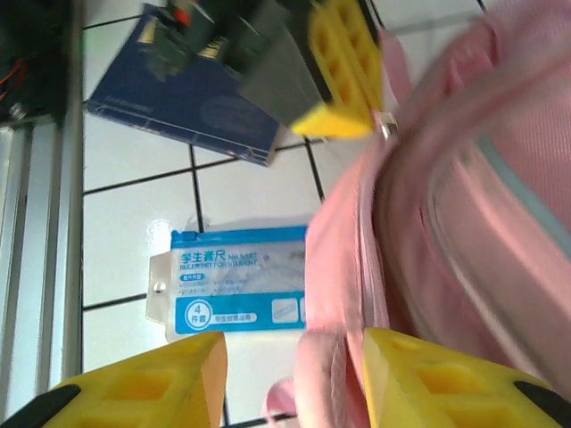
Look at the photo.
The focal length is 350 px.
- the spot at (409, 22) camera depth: 34.0cm.
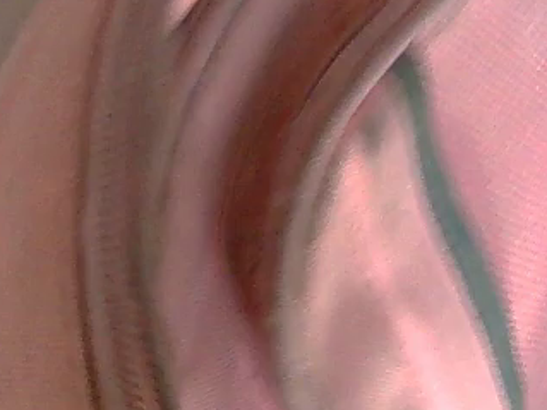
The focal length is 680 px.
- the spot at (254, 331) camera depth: 11.7cm.
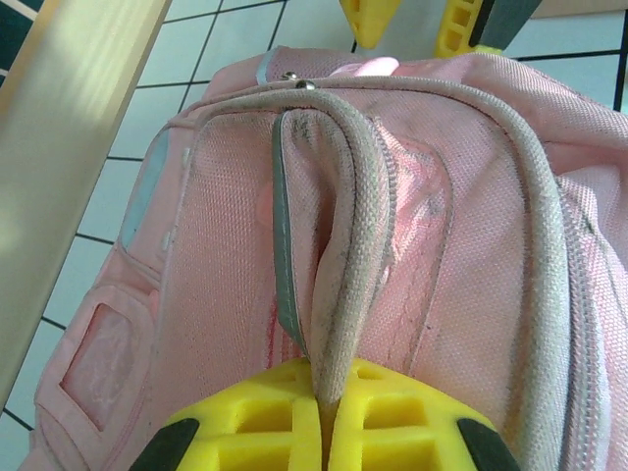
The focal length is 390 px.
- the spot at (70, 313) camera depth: 41.5cm.
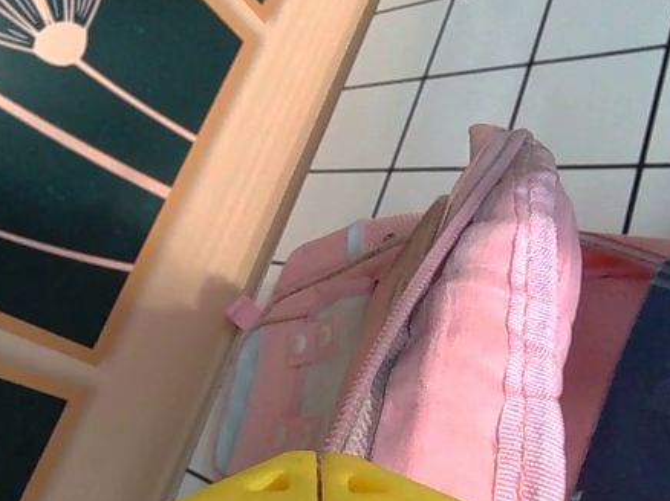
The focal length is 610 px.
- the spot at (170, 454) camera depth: 52.8cm.
